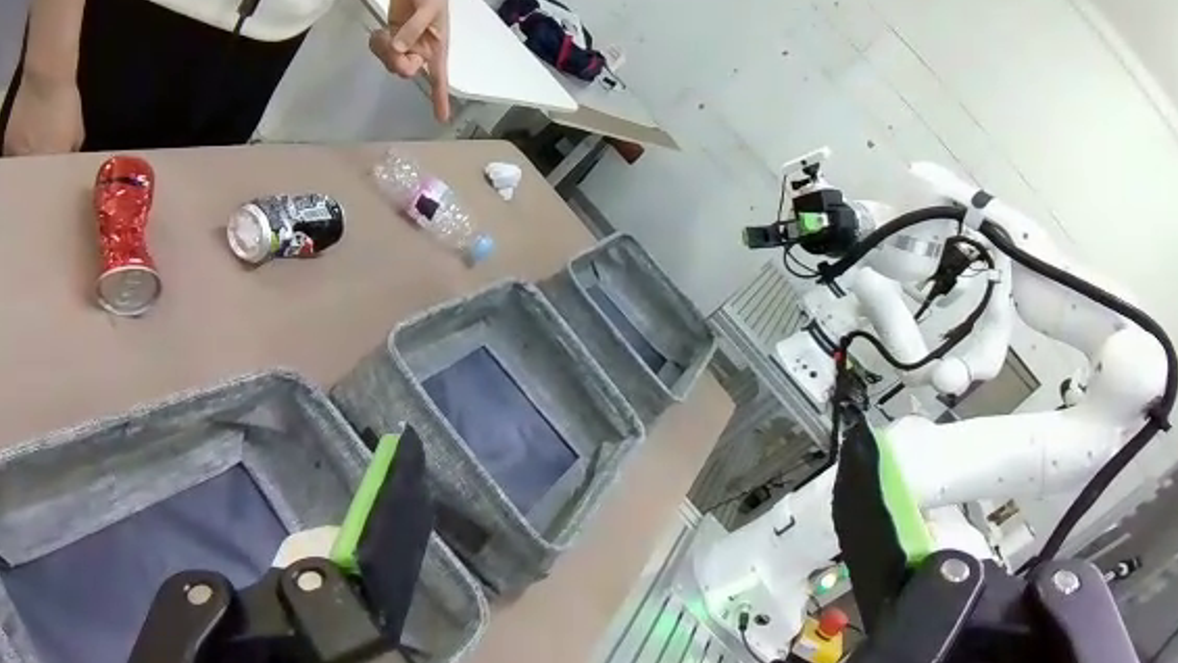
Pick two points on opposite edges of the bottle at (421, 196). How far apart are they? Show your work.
Actual span ≈ 17.7 cm
Edges: (379, 164), (492, 250)
Span in pixels = √((492 - 379)² + (250 - 164)²) = 142 px
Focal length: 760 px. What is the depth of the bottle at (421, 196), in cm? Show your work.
Depth = focal length · actual span / span in pixels = 760 · 17.7 / 142 = 94.7 cm
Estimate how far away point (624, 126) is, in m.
2.812
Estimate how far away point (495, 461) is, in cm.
68.1
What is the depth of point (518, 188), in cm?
118.5
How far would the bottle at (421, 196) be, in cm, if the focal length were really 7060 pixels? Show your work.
Depth = focal length · actual span / span in pixels = 7060 · 17.7 / 142 = 880.0 cm
